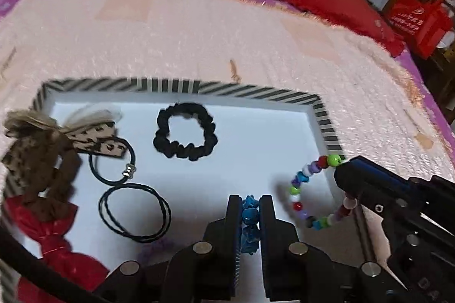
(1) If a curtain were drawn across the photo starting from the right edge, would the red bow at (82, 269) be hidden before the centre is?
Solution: No
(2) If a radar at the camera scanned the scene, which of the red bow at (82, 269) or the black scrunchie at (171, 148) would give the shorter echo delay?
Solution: The red bow
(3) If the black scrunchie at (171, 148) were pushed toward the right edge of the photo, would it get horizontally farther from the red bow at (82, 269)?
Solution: Yes
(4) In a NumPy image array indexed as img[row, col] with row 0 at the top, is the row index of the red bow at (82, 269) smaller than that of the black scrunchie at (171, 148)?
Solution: No
